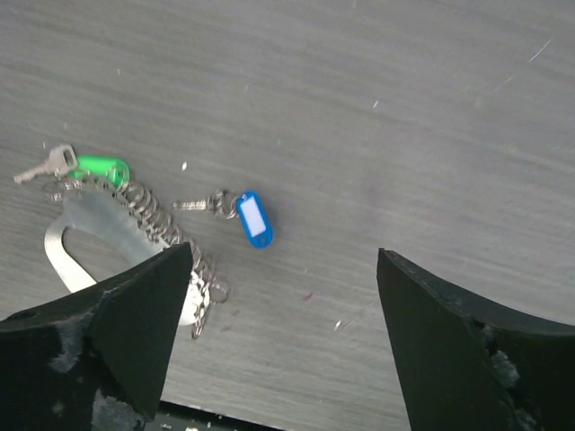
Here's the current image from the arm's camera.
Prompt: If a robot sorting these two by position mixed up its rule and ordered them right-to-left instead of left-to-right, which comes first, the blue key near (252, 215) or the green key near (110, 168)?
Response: the blue key

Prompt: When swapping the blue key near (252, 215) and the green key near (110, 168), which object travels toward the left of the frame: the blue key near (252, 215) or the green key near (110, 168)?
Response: the blue key

